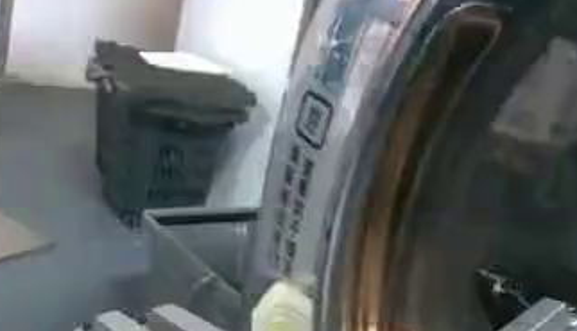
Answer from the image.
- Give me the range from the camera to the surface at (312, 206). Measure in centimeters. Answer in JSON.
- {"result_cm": 28}
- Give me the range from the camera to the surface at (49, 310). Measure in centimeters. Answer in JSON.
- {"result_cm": 115}
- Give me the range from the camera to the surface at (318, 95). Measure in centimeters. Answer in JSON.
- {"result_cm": 28}
